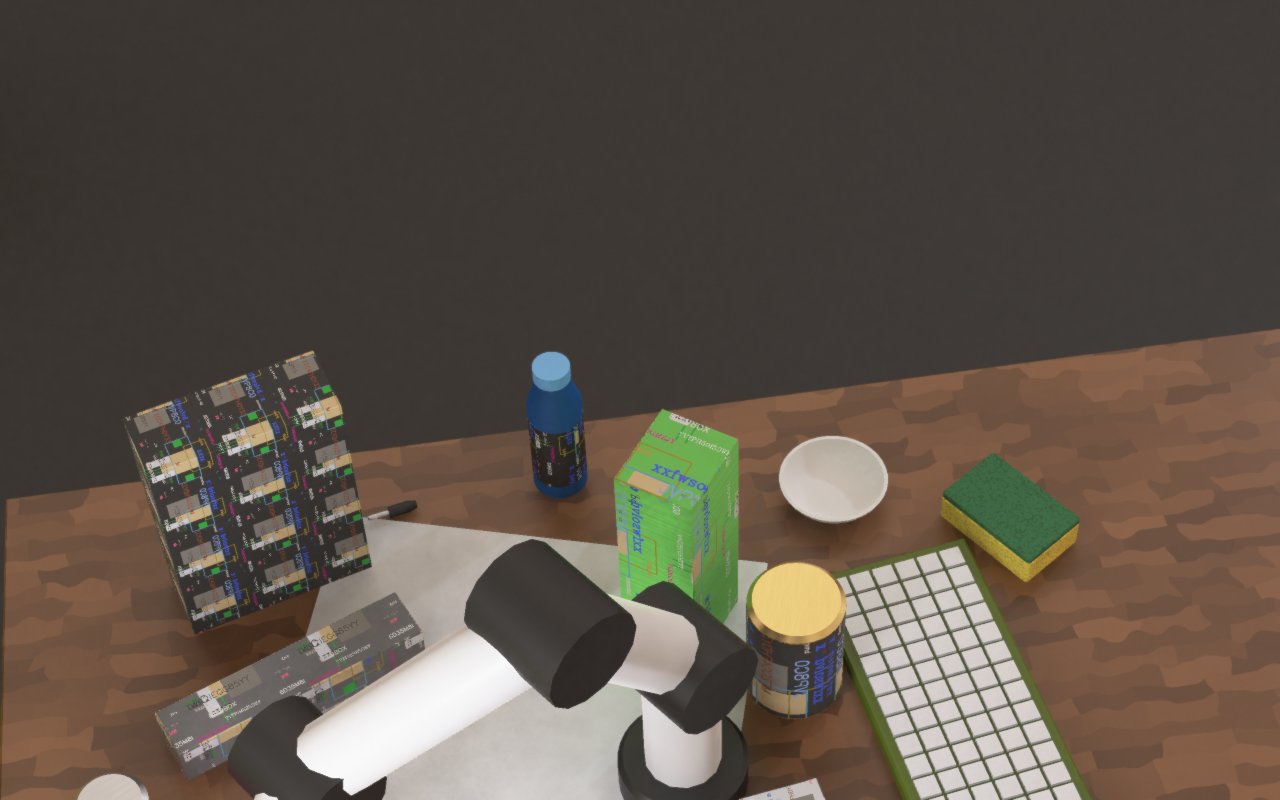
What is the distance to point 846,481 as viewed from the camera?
2009mm

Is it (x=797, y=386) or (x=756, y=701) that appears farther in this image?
(x=797, y=386)

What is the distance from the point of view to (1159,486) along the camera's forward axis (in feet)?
6.566

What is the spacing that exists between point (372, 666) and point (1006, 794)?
1.609 ft

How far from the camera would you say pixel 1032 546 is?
1.927 m

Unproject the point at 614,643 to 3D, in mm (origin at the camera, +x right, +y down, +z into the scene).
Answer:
(-16, 153, 1532)

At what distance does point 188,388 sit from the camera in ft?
9.872

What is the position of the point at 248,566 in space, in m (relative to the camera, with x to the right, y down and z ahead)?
(-0.305, 0.130, 1.902)

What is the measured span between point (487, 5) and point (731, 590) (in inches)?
67.58

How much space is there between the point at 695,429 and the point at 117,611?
1.666ft

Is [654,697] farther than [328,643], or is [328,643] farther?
[328,643]

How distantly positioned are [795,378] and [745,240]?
0.790 feet

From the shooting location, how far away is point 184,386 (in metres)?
3.011

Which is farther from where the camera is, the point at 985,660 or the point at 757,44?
the point at 757,44

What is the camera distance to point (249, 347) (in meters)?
3.049

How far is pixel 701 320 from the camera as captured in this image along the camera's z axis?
305.6cm

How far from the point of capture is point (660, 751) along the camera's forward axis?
5.784ft
